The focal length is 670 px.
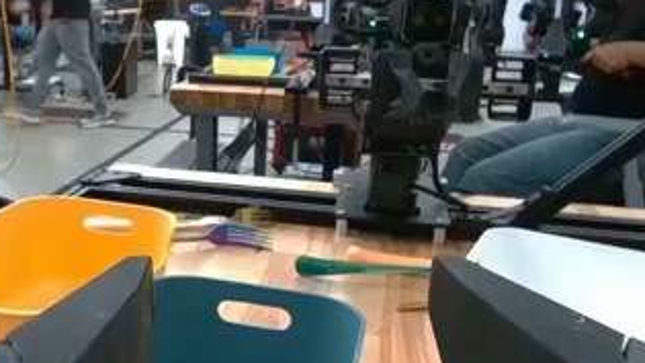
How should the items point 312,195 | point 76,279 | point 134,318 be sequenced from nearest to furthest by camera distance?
1. point 134,318
2. point 76,279
3. point 312,195

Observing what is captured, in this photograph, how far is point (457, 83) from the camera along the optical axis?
1.881ft

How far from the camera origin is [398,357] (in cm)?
51.2

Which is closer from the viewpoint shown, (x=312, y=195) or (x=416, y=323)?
(x=416, y=323)

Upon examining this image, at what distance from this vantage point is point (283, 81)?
6.257ft

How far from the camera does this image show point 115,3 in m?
5.143

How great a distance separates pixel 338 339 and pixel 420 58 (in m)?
0.288

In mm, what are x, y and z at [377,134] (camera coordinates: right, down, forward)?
(57, -52, 739)

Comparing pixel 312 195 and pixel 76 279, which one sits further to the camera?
pixel 312 195

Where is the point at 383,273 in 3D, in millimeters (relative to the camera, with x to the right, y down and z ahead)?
(57, 90, 662)

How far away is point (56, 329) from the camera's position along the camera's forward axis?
0.073m

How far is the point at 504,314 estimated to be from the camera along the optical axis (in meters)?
0.087

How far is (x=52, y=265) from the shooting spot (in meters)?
0.555

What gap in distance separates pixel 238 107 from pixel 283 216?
1.065m

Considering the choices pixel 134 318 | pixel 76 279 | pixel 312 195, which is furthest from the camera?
pixel 312 195

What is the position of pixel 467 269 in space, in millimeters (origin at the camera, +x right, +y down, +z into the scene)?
(21, 13, 103)

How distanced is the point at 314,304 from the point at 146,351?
0.322 meters

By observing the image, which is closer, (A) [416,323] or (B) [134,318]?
(B) [134,318]

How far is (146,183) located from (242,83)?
1.120 meters

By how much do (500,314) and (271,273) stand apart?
56.3cm

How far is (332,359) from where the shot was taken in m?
0.411

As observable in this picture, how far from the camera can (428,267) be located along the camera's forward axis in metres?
0.676

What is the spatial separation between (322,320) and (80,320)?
34.4cm
